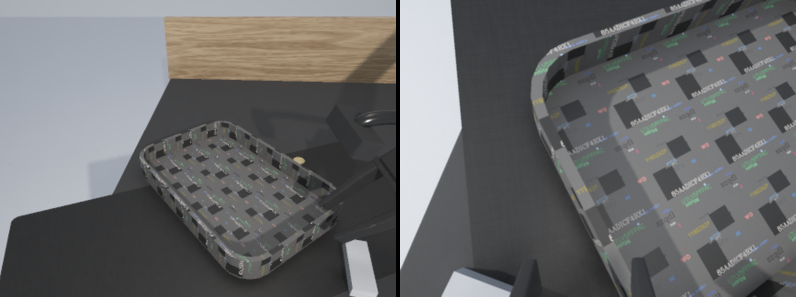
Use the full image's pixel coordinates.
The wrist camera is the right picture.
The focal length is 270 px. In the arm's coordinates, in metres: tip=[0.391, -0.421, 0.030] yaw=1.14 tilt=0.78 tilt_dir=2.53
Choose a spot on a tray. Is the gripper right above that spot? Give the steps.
Tray: pixel (682, 144)
Spot straight below the gripper: (576, 261)
Offset right in the image ≈ 0.084 m
Offset up in the image ≈ 0.084 m
Image right, in the arm's axes = (cos(yaw), sin(yaw)) = (cos(1.14), sin(1.14)) = (0.418, 0.909)
Image up, in the arm's axes = (-sin(yaw), cos(yaw)) = (-0.909, 0.418)
Move = offset right × image right + offset up × image up = 0.084 × (0.418, 0.909) + 0.084 × (-0.909, 0.418) = (-0.041, 0.111) m
Goal = tip + move = (0.391, -0.421) + (-0.041, 0.111) = (0.350, -0.310) m
Length of the move = √((-0.041)² + 0.111²) = 0.118 m
Lined up (within 0.02 m)? 0.118 ≥ 0.02, so no
